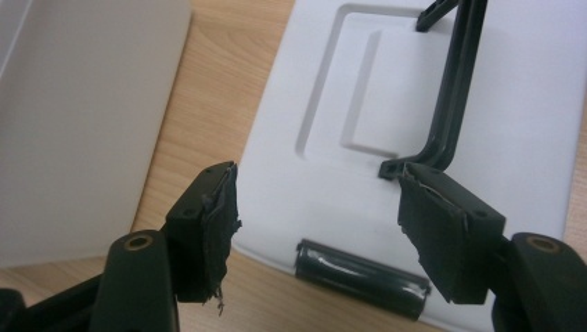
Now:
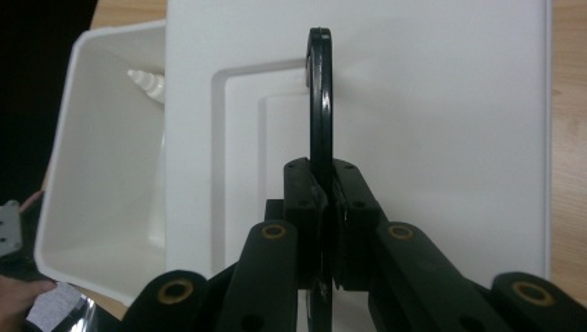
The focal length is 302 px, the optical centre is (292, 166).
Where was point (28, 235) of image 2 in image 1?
out of view
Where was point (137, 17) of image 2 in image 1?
out of view
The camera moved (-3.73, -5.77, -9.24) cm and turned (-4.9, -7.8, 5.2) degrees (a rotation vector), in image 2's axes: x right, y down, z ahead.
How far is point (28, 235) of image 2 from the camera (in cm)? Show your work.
Same point in image 1: out of view, so can't triangulate
Depth by eye ≈ 35.2 cm
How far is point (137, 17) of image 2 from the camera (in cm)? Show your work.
Same point in image 1: out of view, so can't triangulate
Depth by eye ≈ 44.8 cm
